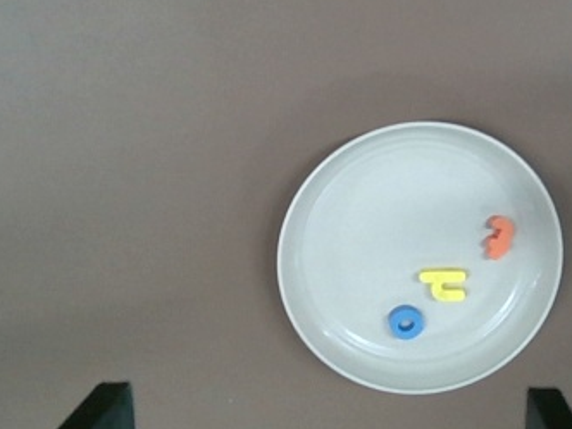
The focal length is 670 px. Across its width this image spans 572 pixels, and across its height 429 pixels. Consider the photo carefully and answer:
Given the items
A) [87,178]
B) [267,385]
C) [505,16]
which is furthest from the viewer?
[267,385]

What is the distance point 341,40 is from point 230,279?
0.621 ft

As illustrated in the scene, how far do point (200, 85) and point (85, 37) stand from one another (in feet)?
0.268

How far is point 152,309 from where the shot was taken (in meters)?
0.509

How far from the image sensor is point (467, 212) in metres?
0.467

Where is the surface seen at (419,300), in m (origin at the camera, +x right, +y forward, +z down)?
(0.098, 0.487, 0.063)

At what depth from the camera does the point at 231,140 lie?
0.469 metres

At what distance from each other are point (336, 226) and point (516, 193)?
0.129m

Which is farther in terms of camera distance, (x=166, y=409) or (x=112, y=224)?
(x=166, y=409)

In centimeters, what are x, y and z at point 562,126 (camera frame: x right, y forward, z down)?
(19.5, 44.7, -6.1)

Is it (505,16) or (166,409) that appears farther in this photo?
(166,409)

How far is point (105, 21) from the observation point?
0.454 meters

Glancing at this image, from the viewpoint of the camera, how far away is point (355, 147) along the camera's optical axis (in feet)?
1.458

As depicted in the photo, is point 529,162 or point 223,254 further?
point 223,254

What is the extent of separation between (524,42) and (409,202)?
5.41 inches

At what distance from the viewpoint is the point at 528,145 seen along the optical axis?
0.453 m

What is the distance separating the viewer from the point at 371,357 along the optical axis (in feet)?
1.623

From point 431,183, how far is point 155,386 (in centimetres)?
25.5

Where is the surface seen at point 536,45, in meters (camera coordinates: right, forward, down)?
(0.172, 0.433, -0.116)

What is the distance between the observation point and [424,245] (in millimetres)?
476

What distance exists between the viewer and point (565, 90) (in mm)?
440

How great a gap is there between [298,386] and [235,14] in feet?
0.906

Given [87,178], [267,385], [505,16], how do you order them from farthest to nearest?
1. [267,385]
2. [87,178]
3. [505,16]
